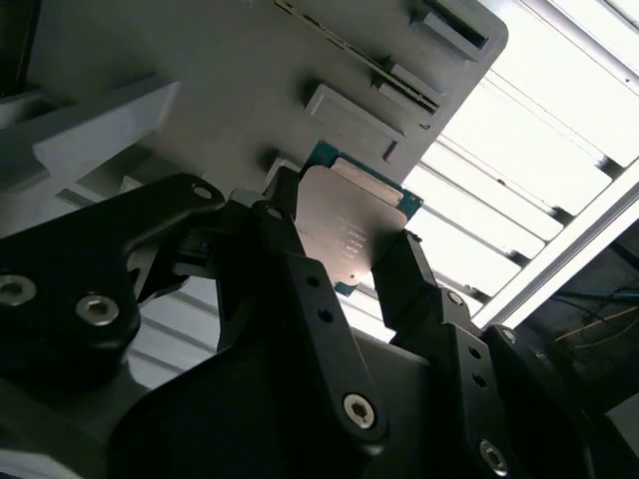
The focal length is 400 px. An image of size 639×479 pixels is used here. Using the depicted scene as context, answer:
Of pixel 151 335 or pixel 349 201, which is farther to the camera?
pixel 151 335

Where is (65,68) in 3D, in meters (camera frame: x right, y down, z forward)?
(-0.139, -0.093, 0.215)

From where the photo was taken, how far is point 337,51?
21.0 centimetres

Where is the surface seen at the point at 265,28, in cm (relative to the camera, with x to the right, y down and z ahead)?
(-2.8, -10.9, 20.5)

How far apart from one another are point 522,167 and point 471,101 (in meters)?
0.056

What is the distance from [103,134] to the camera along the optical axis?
157mm

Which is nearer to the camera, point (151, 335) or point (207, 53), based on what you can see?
point (207, 53)

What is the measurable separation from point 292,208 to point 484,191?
0.177 metres

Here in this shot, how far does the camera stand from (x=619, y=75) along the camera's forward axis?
21.9 cm

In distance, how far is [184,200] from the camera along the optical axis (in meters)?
0.099

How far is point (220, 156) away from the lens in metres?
0.239

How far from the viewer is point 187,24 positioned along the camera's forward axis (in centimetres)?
20.4

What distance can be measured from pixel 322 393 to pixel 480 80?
21.6 cm

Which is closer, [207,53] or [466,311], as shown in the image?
[466,311]

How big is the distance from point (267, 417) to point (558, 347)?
63.58 inches

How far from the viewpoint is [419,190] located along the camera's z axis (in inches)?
10.05

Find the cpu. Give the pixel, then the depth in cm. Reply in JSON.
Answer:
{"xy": [349, 225], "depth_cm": 14.5}

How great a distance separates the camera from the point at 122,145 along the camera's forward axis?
0.603 ft
